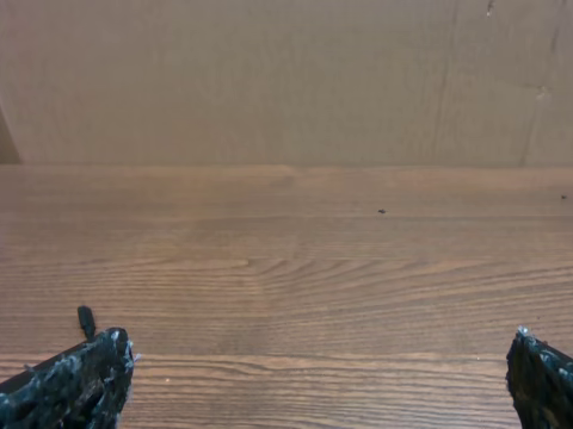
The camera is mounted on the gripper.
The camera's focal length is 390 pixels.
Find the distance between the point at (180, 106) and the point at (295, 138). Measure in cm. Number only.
18.0
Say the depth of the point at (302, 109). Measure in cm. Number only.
58.9
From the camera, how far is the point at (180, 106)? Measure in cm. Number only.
60.8
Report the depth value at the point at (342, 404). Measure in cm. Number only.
26.3
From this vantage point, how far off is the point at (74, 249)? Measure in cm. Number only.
44.9
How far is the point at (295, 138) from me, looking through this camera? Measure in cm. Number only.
61.2
